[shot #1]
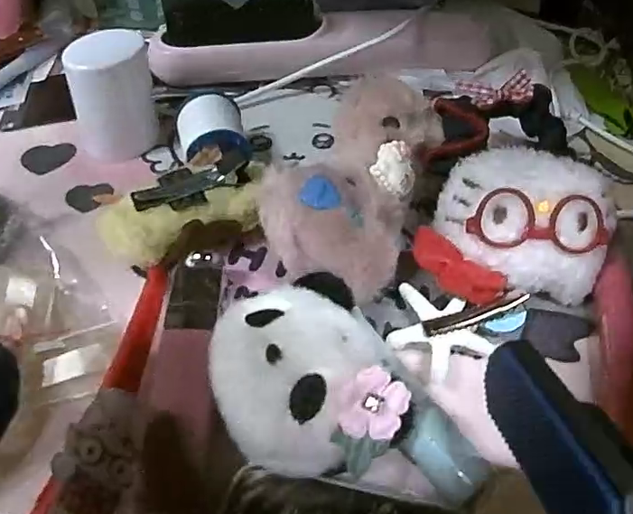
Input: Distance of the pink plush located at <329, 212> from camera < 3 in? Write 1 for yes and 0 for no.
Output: 0
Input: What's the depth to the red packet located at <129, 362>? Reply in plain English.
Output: Around 6.3 in.
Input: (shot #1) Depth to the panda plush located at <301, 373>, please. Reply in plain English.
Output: Roughly 5.7 in.
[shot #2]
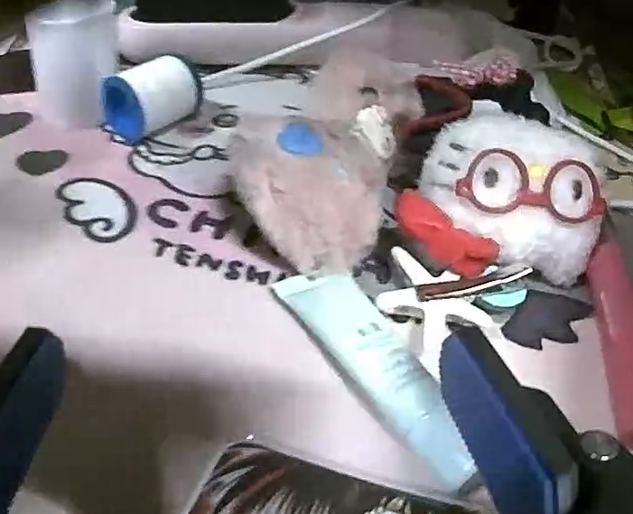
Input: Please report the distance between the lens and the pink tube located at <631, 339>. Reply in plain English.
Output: 5.9 in or so.
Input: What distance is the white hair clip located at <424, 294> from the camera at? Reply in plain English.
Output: 6.4 in from the camera.
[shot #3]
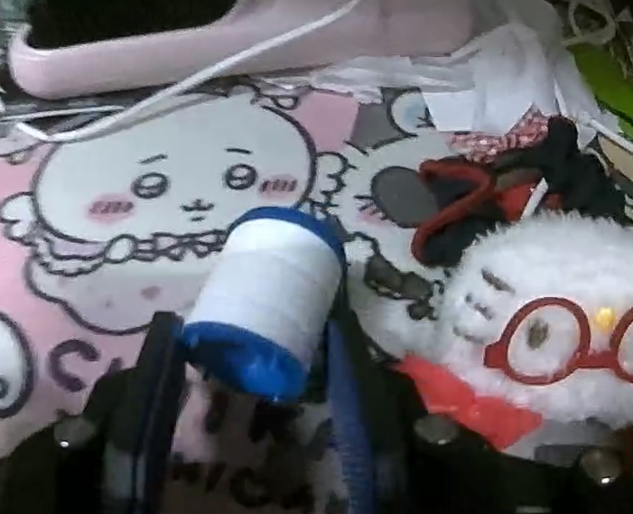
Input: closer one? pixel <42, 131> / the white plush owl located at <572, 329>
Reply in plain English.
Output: The white plush owl located at <572, 329> is in front.
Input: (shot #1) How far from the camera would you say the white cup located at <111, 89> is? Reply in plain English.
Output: Maybe 8.7 in.
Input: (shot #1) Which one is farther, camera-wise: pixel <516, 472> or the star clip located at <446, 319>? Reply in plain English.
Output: My answer is the star clip located at <446, 319>.
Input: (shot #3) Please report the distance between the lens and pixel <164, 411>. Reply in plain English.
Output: About 3.6 in from the camera.
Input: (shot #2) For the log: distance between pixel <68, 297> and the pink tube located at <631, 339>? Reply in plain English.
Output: That's roughly 6.8 in.
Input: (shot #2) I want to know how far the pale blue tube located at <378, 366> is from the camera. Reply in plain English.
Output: Approximately 5.5 in.
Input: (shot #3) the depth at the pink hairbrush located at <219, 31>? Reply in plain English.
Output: That's 7.6 in.
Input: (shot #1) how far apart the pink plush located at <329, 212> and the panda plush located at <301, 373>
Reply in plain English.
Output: 2.2 in or so.
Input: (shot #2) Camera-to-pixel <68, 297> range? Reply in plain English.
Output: Estimated at 6.2 in.
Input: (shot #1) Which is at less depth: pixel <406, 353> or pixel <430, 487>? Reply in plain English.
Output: It's pixel <430, 487>.
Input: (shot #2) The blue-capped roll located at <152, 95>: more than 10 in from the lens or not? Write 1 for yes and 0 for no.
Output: 0
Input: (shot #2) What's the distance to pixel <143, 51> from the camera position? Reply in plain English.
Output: 10.2 in.
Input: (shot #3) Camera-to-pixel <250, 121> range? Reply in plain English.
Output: It's 8.0 in away.
